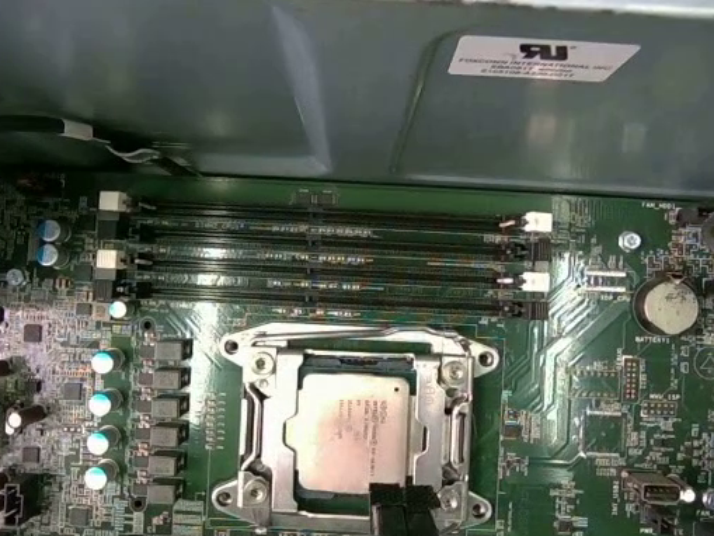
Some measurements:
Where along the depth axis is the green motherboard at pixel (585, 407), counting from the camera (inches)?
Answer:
The depth is 8.1 inches.
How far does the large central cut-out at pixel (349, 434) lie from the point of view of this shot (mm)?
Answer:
197 millimetres or so.
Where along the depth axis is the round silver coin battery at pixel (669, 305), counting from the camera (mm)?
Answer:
201 millimetres from the camera.
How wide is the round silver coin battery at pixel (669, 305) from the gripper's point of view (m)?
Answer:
Approximately 0.023 metres.
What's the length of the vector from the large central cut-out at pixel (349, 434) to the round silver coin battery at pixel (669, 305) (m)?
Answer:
approx 0.125 metres
